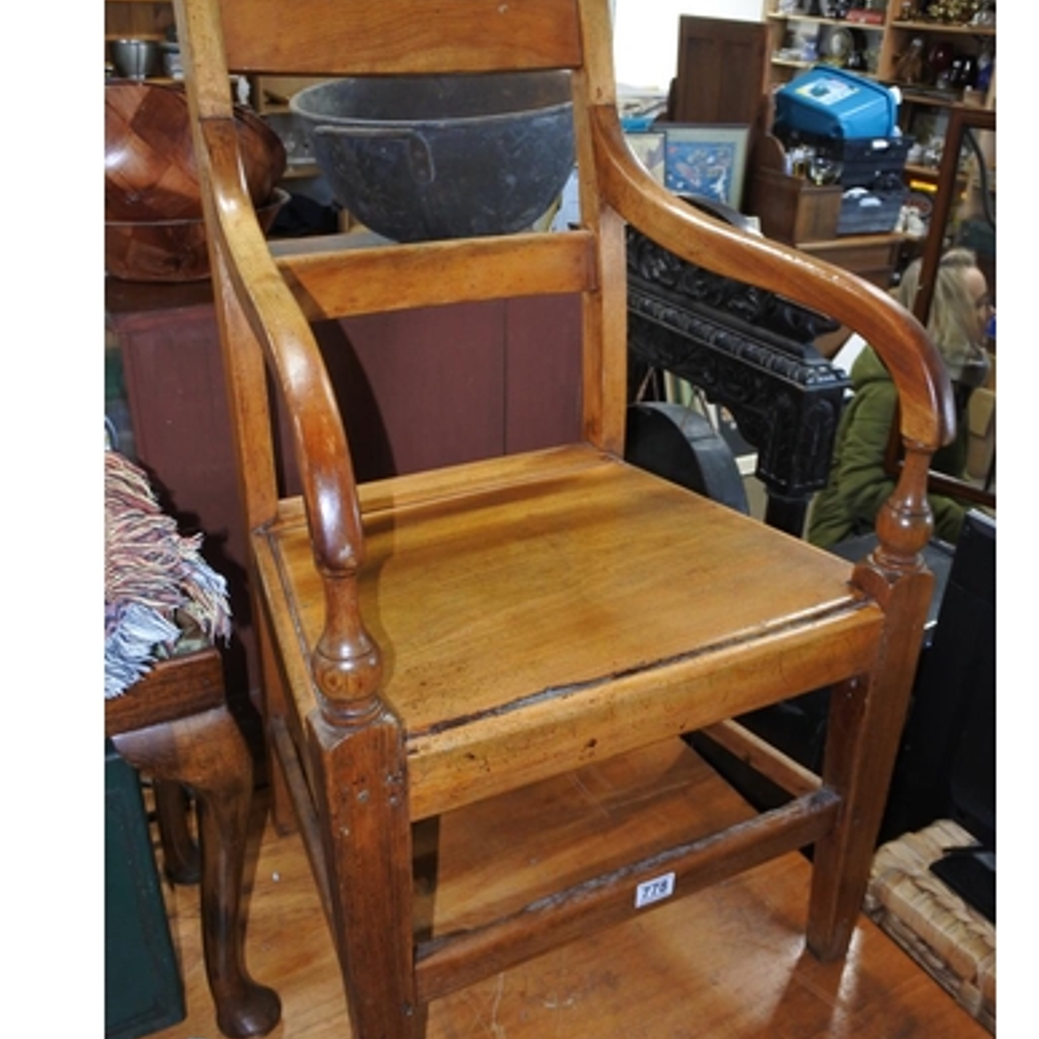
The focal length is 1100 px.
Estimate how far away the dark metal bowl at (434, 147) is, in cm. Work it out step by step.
Opposite edges: (309, 149), (575, 140)
Real span ≈ 25.8 cm
Apparent span = √((575 - 309)² + (149 - 140)²) = 266 px
Depth = focal length × real span / apparent span = 1100 × 25.8 / 266 = 106.7 cm
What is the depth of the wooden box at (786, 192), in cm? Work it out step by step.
Opposite edges: (747, 166), (837, 237)
Real span ≈ 30.5 cm
Apparent span = √((837 - 747)² + (237 - 166)²) = 115 px
Depth = focal length × real span / apparent span = 1100 × 30.5 / 115 = 291.7 cm
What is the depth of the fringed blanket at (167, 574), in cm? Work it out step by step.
Opposite edges: (109, 448), (107, 700)
Real span ≈ 17.6 cm
Apparent span = √((109 - 107)² + (700 - 448)²) = 252 px
Depth = focal length × real span / apparent span = 1100 × 17.6 / 252 = 76.8 cm
